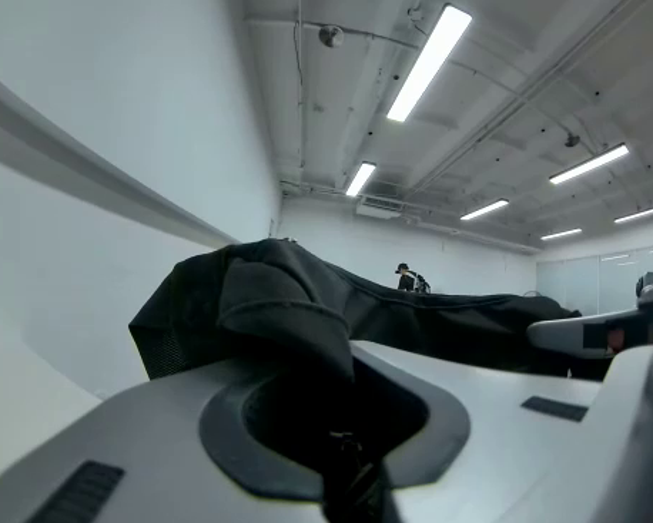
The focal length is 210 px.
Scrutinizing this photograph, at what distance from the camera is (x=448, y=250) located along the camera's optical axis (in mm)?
5173

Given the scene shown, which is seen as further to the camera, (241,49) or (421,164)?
(421,164)

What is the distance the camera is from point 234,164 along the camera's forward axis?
1773mm

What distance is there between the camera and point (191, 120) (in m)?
0.979

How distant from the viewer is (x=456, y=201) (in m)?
4.703

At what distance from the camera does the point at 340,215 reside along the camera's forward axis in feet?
15.985

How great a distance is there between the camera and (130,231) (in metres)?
0.867

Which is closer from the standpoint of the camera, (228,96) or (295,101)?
(228,96)

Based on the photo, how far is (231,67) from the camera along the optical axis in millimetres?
1166

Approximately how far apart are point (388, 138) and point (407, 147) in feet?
1.257

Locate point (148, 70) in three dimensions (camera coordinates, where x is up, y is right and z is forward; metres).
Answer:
(0.798, -0.767, 0.539)

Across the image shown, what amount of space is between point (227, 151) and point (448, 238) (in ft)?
17.854

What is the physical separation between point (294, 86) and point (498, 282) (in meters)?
6.824

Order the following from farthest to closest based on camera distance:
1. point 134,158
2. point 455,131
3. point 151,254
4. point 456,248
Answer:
point 456,248
point 455,131
point 151,254
point 134,158

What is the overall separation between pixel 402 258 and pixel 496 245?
10.603 ft

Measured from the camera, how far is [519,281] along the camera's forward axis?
543.5 centimetres

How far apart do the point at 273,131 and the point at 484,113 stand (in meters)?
2.804

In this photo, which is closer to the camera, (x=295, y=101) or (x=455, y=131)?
(x=295, y=101)

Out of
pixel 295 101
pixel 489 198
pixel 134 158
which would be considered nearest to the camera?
pixel 134 158

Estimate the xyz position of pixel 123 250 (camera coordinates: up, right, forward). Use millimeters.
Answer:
(31, -1015, 835)

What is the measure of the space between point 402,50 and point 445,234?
464.4 centimetres

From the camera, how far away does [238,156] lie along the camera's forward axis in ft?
5.989

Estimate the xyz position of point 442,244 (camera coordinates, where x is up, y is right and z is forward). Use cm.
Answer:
(39.5, 299.5, 516.5)
